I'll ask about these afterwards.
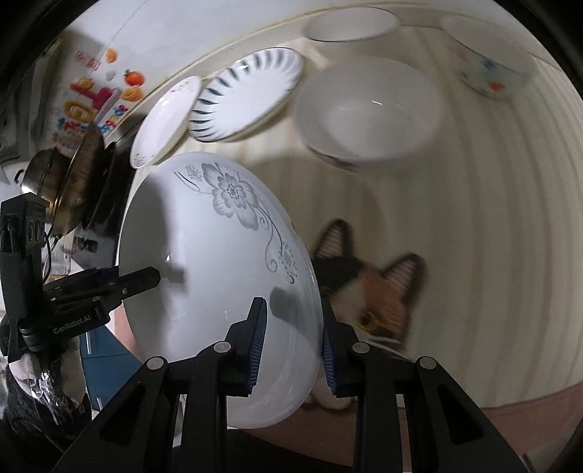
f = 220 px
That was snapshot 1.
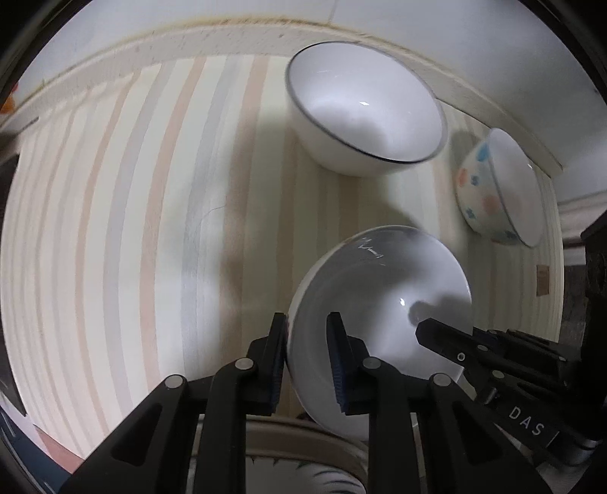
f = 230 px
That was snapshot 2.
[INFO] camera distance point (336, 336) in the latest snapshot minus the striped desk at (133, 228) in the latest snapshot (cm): -6
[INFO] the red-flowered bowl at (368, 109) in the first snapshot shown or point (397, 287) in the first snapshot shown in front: point (397, 287) in the first snapshot shown
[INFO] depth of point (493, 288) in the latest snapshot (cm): 20
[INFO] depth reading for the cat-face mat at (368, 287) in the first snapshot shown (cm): 16
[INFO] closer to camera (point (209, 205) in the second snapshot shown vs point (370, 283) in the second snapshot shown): point (370, 283) in the second snapshot shown
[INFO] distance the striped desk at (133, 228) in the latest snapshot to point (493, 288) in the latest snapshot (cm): 37
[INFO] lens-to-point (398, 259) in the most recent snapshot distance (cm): 13
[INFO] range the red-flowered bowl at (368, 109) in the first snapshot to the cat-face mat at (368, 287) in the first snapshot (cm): 17
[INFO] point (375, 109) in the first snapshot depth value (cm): 18
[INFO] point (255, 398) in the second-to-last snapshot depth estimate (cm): 11
